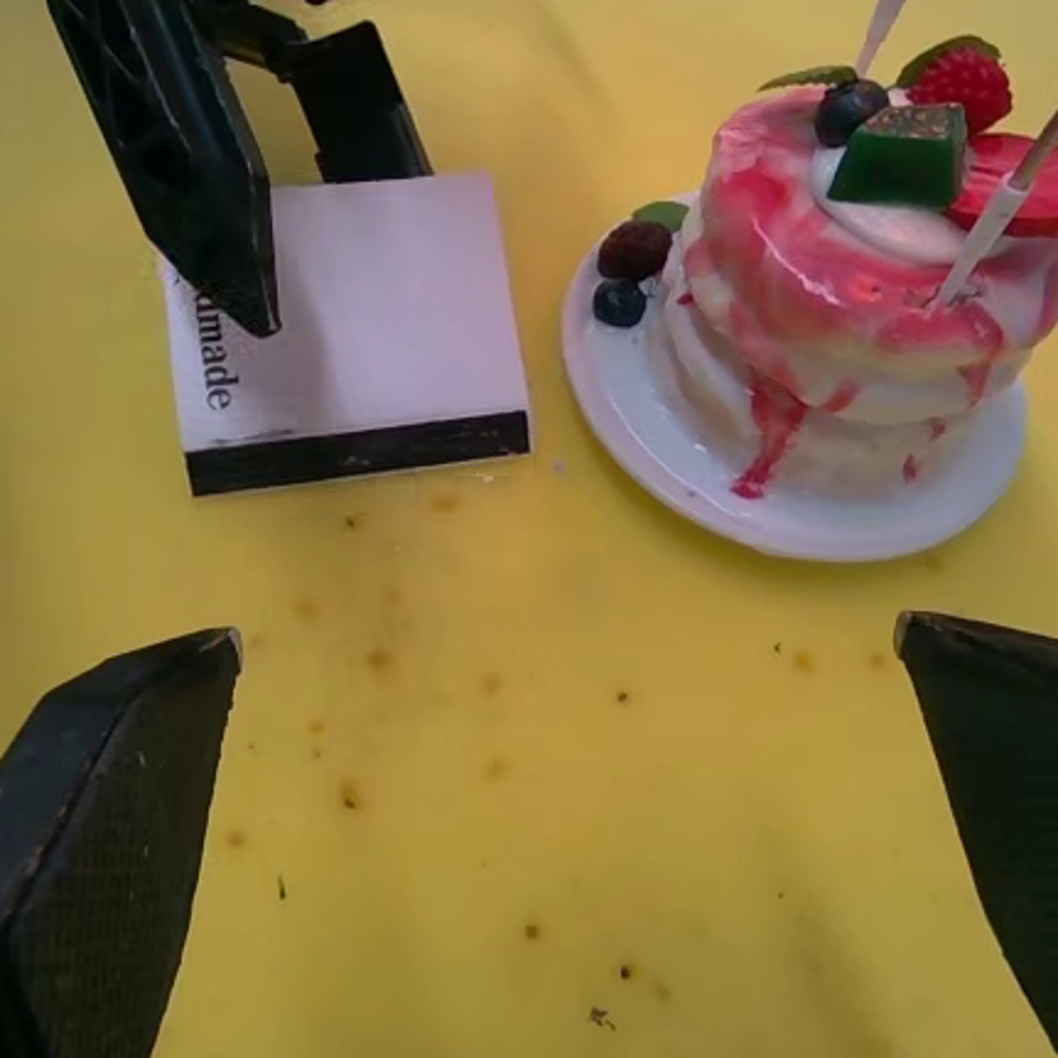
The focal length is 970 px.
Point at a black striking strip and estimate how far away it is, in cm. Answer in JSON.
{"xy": [447, 443], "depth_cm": 23.7}
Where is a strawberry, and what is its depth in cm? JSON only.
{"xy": [965, 77], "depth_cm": 18.9}
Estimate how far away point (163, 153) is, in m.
0.162
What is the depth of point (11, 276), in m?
0.252
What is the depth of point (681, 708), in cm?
21.4
